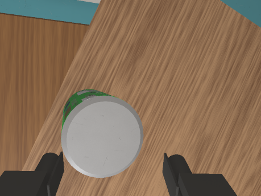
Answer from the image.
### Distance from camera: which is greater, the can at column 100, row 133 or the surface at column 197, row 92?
Looks like the surface at column 197, row 92.

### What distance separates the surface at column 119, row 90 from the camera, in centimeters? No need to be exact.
Maybe 29cm.

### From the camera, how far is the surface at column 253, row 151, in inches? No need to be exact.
The camera is 14in from the surface at column 253, row 151.

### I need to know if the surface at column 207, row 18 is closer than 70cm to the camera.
Yep.

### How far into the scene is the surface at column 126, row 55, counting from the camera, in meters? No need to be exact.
Approximately 0.29m.

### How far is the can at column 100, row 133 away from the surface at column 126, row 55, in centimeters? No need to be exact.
Best guess: 15cm.

